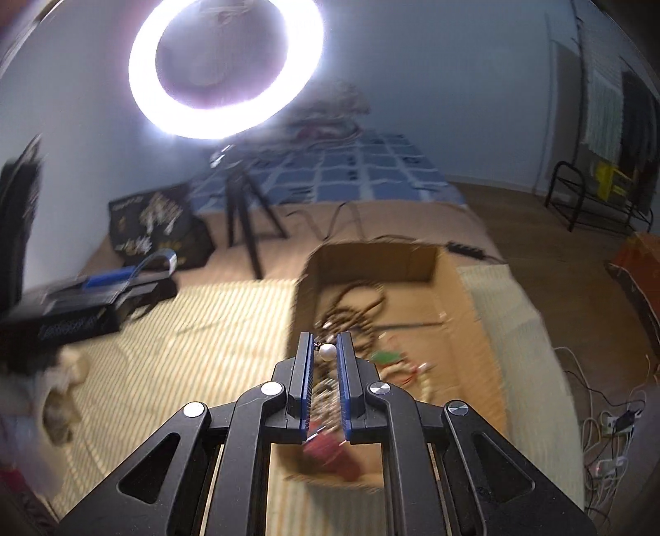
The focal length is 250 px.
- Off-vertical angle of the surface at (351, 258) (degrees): 6 deg
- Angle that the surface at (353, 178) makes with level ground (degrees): 1 deg
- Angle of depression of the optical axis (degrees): 39 deg
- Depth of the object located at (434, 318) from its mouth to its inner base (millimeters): 56 millimeters
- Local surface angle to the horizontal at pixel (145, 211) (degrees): 67 deg
